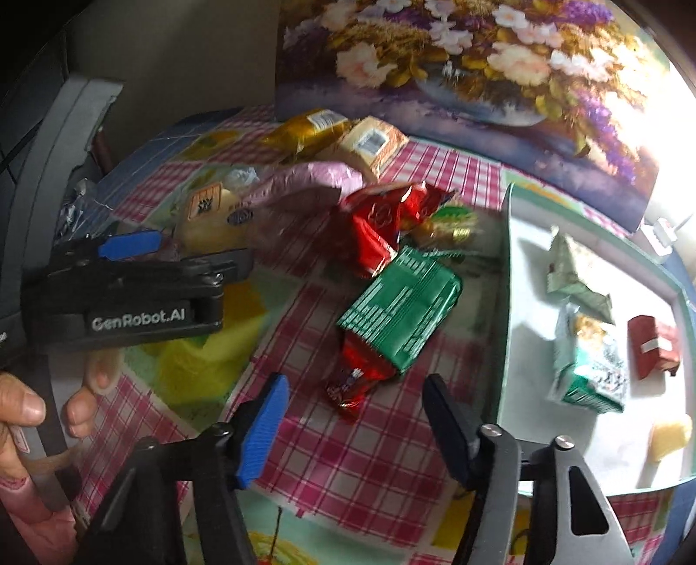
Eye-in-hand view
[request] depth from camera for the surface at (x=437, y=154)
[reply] Approx. 27.2cm
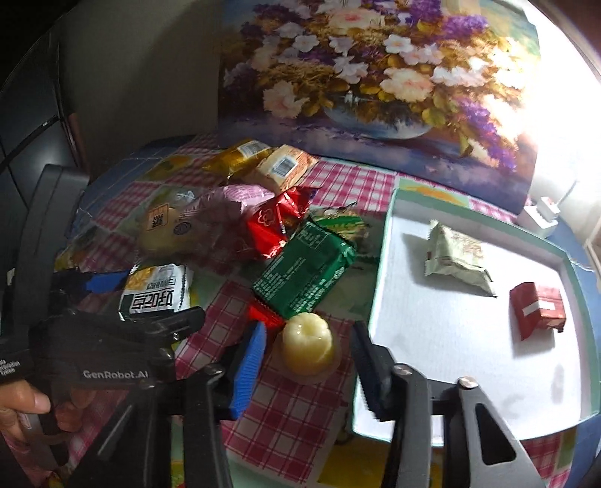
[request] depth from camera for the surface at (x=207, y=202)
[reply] Approx. 18.4cm
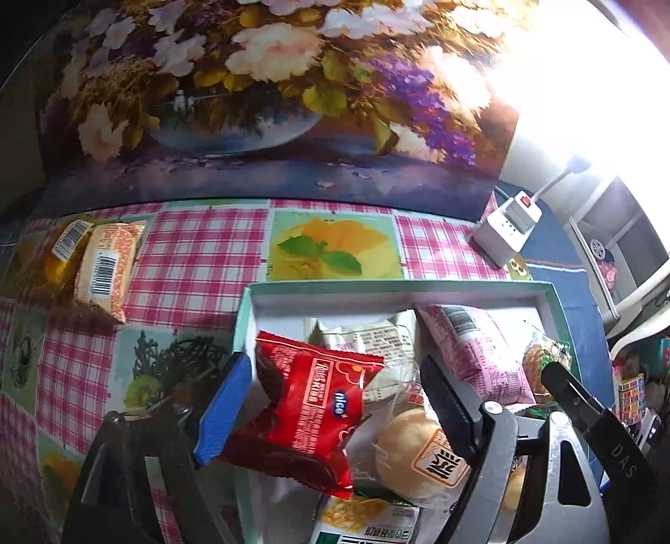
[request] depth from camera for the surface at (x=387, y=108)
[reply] Approx. 18.0cm
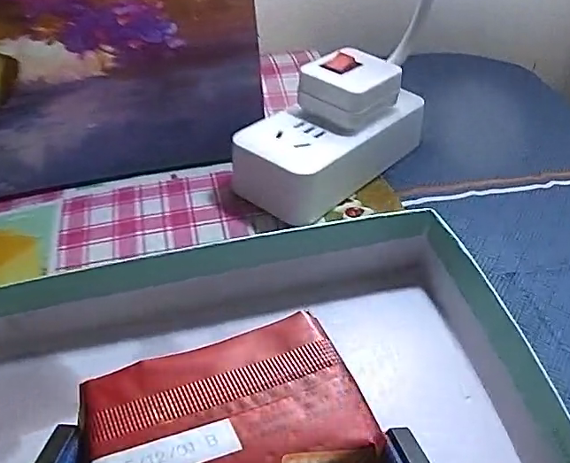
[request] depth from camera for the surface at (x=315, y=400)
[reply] Approx. 10.9cm
